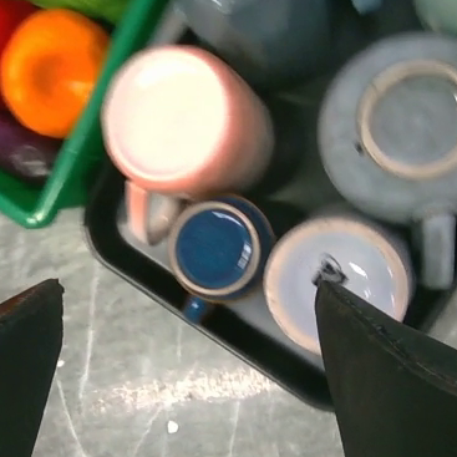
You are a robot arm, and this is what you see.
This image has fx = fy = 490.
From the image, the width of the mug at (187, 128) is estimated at 8.5 centimeters.
